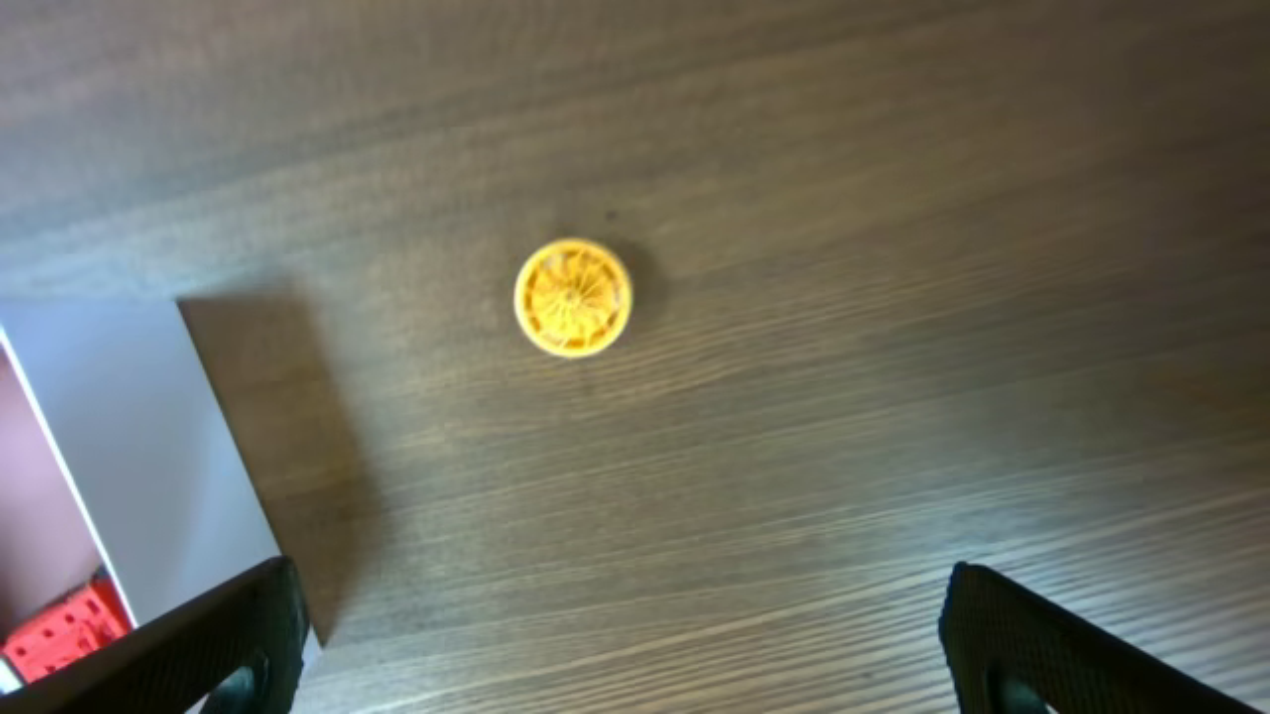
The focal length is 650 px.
the yellow round toy measured width = 5cm.
the yellow round toy distance from lens = 28cm.
